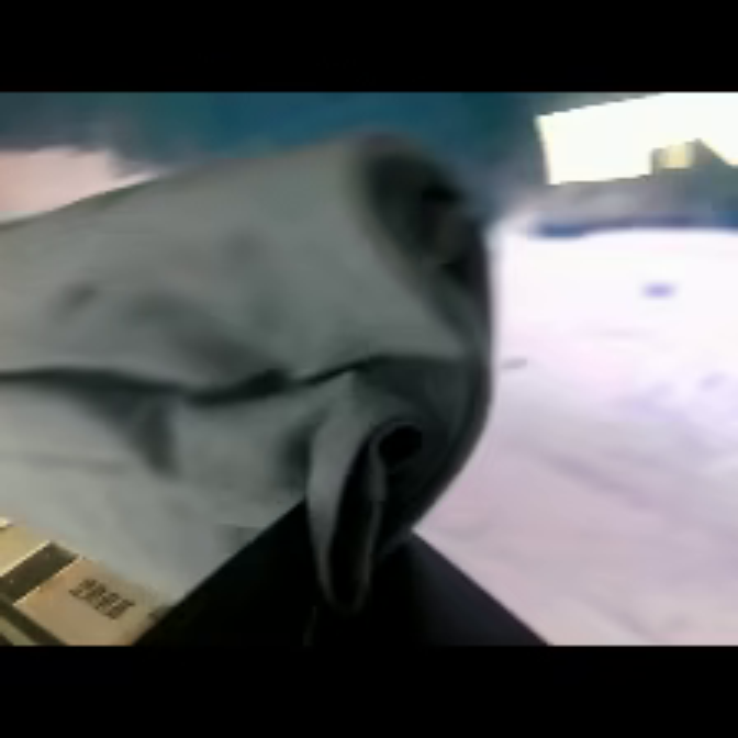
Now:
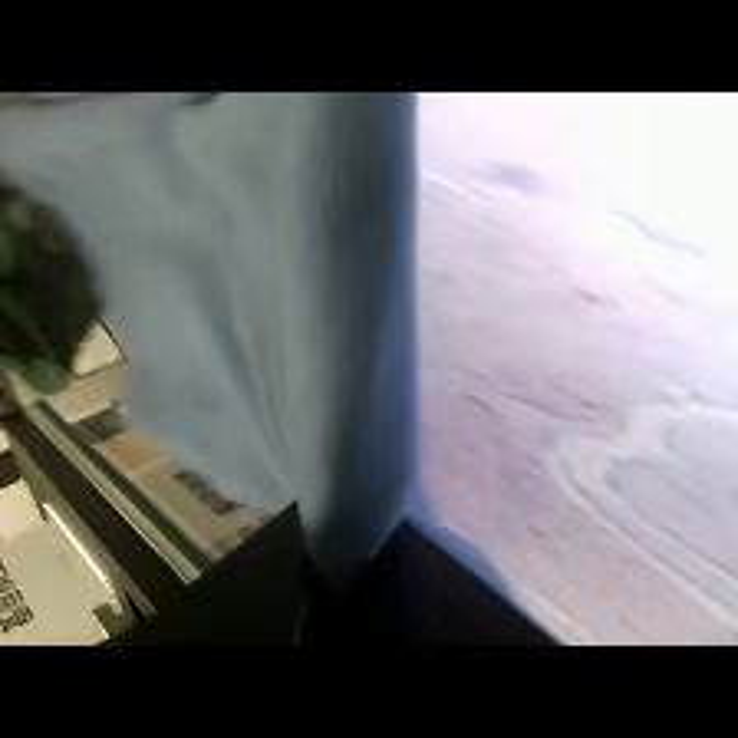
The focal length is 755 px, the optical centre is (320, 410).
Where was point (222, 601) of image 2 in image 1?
on the gripper
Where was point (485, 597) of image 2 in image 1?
on the gripper
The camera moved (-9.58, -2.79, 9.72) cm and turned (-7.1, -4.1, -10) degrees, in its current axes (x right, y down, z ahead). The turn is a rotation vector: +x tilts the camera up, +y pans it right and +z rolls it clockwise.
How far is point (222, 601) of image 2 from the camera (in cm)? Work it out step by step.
In image 1: it moves with the camera, so can't triangulate
Depth ≈ 11.0 cm
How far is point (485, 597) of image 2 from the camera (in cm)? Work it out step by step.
In image 1: it moves with the camera, so can't triangulate
Depth ≈ 11.3 cm
